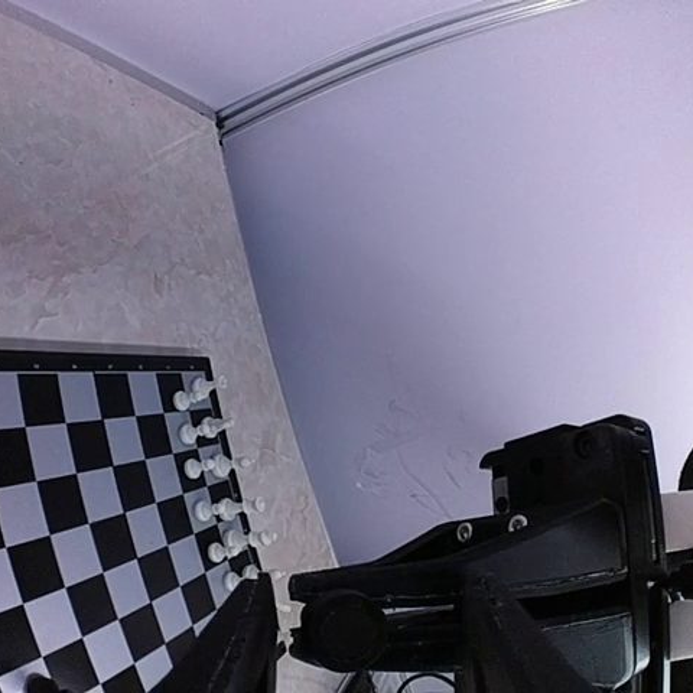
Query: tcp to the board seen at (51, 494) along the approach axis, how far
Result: Approx. 12.4 cm.
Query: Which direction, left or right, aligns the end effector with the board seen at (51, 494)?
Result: Left.
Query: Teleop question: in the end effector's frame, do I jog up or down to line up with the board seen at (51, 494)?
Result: Down.
